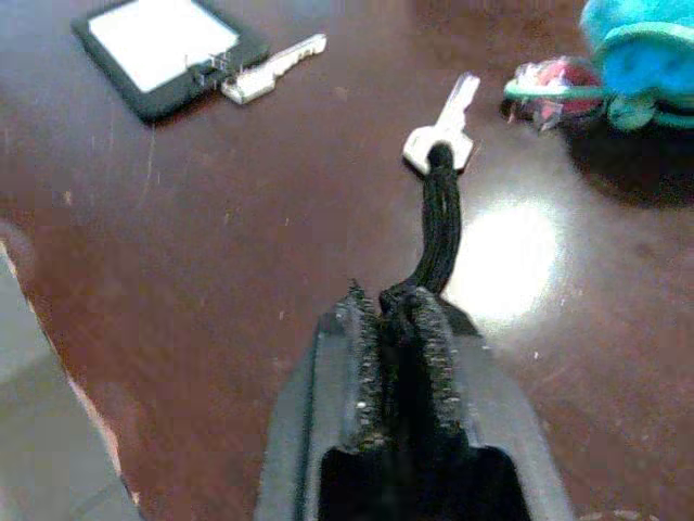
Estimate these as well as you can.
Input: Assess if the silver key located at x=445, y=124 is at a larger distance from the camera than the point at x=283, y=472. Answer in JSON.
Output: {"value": true}
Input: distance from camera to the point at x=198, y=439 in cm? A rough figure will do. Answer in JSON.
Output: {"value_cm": 11}
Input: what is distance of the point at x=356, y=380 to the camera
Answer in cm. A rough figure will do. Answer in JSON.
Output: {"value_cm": 7}
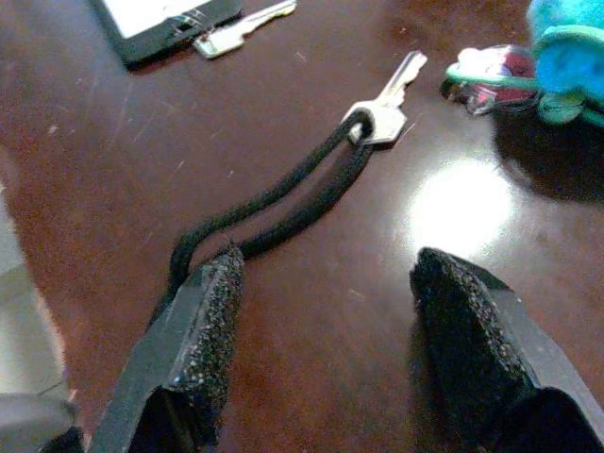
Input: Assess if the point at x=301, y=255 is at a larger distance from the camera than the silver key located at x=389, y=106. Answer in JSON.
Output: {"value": false}
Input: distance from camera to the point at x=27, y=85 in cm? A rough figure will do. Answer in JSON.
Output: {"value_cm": 17}
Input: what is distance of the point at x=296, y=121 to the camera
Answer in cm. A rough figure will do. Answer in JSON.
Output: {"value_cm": 15}
